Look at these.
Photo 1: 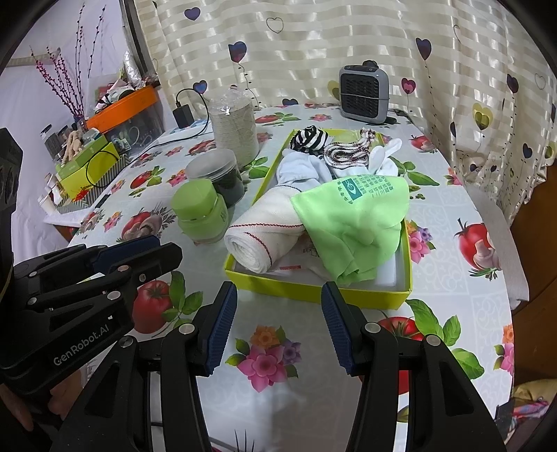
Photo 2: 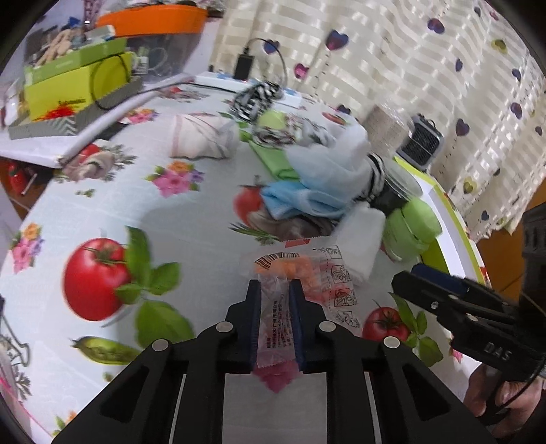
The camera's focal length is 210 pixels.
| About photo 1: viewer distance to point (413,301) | 6.0 inches. |
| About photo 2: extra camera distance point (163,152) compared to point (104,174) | 1.7 inches. |
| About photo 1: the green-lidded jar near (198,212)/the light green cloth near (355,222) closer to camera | The light green cloth. |
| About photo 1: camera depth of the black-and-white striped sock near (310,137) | 9.3 inches. |
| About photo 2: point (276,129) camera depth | 9.5 inches. |
